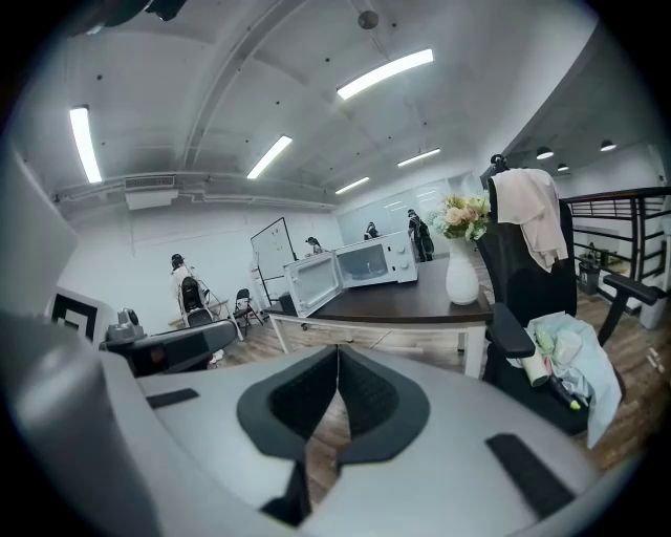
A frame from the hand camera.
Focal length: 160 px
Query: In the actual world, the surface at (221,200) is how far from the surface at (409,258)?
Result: 3.909 meters
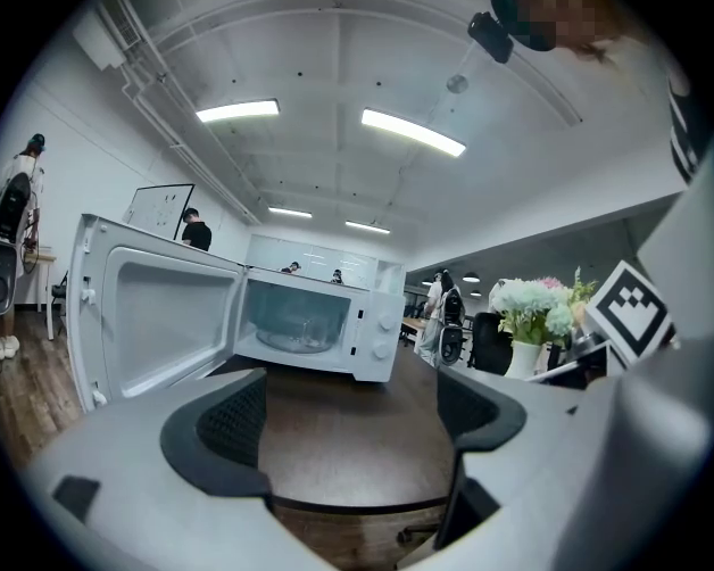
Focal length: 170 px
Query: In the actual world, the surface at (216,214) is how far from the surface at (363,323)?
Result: 5.029 meters
